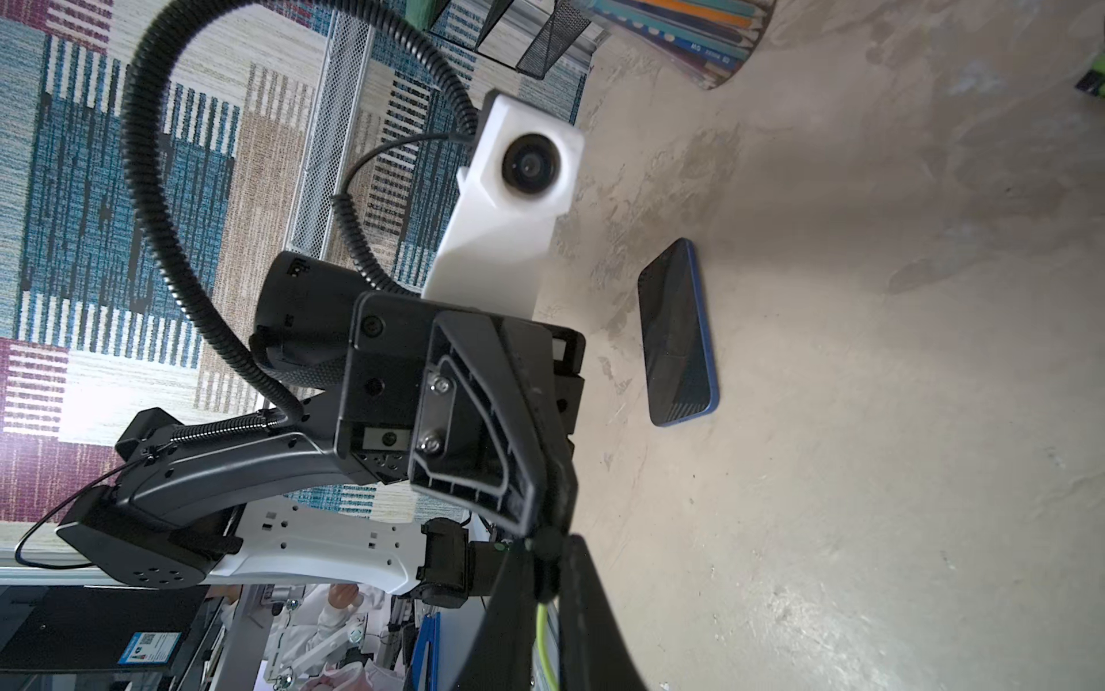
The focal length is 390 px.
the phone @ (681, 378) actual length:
150 millimetres
